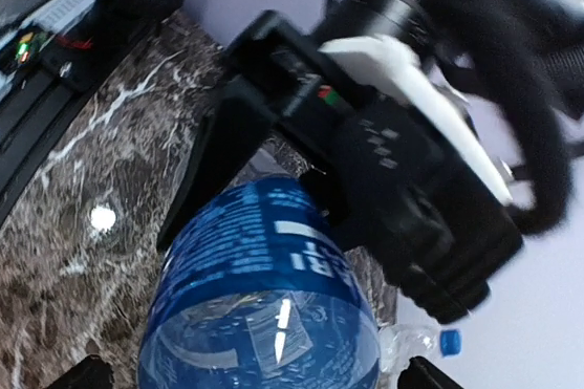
Which way should the camera pan to bring the blue cap near (450, 339) to the centre of the view, left or right?
right

Relative to the blue cap near (450, 339), is the camera's pointing error a rightward one?
no

